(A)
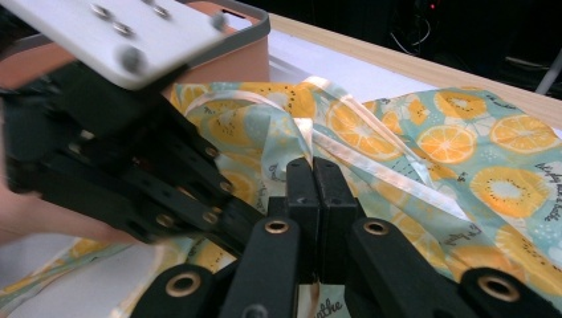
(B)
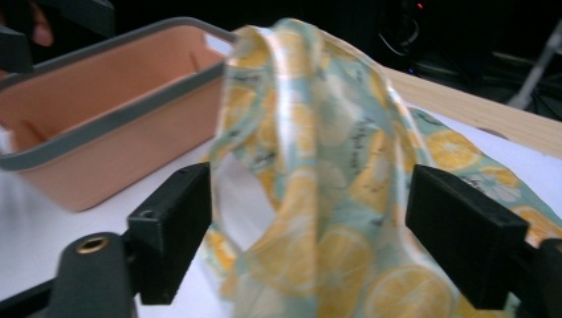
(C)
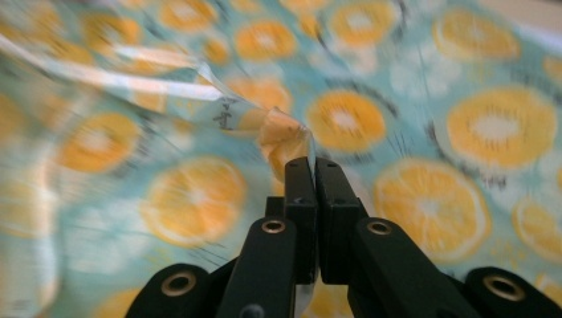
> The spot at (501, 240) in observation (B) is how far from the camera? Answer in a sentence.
The z-distance from the camera to the spot at (501, 240) in observation (B) is 0.064 m.
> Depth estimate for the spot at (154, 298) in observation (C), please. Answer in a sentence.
The range from the camera to the spot at (154, 298) in observation (C) is 0.054 m.
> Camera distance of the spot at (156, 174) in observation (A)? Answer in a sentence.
From where the picture was taken, the spot at (156, 174) in observation (A) is about 0.140 m away.
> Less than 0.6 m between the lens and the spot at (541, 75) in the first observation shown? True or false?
false
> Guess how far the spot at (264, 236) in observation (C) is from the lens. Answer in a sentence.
The range from the camera to the spot at (264, 236) in observation (C) is 0.067 m.
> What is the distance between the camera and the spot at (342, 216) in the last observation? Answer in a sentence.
The spot at (342, 216) in the last observation sits 0.075 m from the camera.
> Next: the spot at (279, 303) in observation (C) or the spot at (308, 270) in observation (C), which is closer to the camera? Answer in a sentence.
In the depth comparison of the spot at (279, 303) in observation (C) and the spot at (308, 270) in observation (C), the closer one is the spot at (279, 303) in observation (C).
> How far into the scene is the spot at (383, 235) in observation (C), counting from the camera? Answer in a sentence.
The estimated depth of the spot at (383, 235) in observation (C) from the camera is 0.068 m.
